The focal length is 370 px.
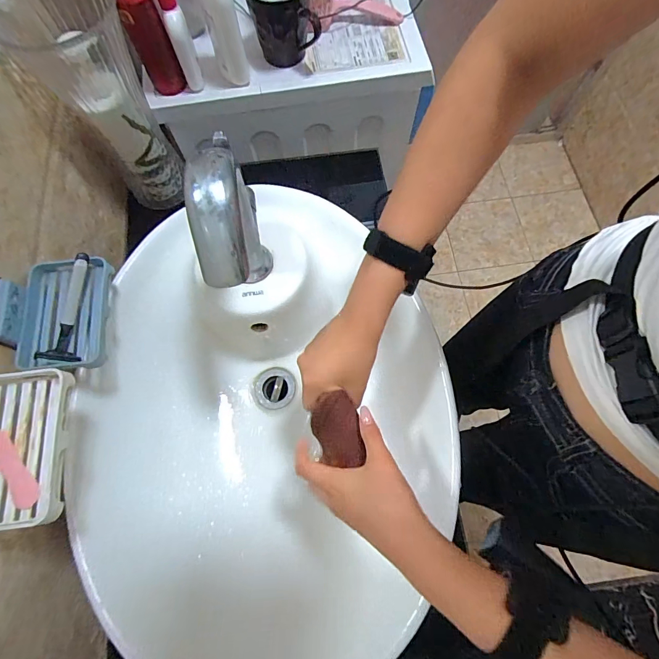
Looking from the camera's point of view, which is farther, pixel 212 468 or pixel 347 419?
pixel 212 468

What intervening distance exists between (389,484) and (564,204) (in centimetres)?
158.9

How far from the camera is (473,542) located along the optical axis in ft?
2.120

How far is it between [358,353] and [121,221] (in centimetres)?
53.3

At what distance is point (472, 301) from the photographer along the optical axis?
1331 millimetres

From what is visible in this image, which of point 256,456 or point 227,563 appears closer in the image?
point 227,563

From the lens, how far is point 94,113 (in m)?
0.486

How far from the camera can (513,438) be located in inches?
16.29

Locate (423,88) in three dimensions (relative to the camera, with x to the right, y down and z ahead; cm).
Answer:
(15.8, -40.6, 62.4)

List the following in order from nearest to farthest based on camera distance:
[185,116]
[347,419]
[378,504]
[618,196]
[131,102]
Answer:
1. [378,504]
2. [347,419]
3. [131,102]
4. [185,116]
5. [618,196]

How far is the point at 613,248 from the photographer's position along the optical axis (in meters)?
0.333

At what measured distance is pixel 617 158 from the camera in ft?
4.356

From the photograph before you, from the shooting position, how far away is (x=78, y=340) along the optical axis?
0.399m

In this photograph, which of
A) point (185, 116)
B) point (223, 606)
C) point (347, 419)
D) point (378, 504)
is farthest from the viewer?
point (185, 116)

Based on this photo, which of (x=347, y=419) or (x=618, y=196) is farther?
(x=618, y=196)

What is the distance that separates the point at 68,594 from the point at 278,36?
785 millimetres

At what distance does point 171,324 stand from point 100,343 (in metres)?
0.129

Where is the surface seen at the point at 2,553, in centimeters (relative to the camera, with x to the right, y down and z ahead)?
(-30.6, 21.0, 34.8)

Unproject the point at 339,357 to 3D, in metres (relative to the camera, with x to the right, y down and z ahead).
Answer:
(0.009, 0.027, 0.351)

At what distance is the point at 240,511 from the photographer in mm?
486

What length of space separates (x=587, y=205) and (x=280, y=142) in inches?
52.96

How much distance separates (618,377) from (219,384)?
464mm

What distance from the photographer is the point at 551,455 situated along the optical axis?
36.7cm
